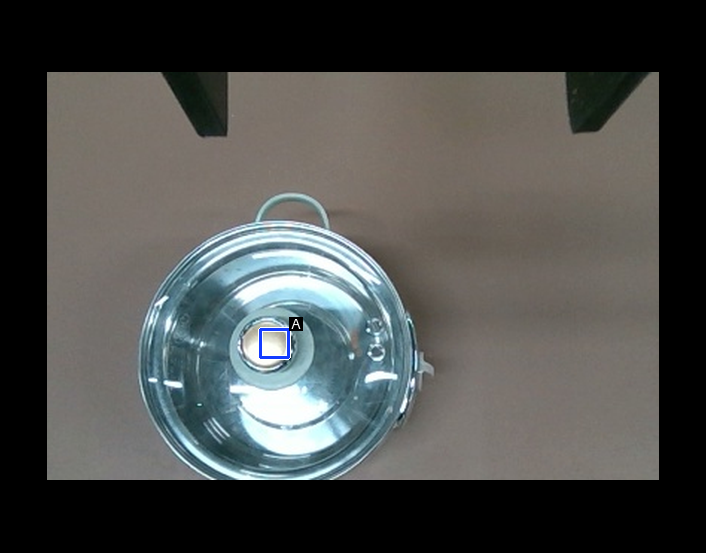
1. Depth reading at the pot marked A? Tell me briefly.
It's roughly 456 mm from the lens.
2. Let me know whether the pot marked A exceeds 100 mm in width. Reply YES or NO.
YES
